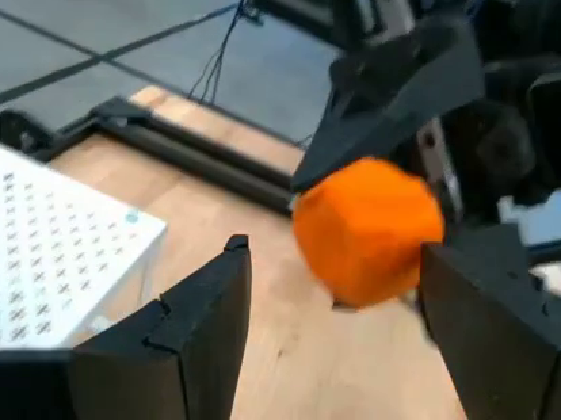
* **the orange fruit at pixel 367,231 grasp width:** 38mm
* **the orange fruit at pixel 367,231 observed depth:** 108mm
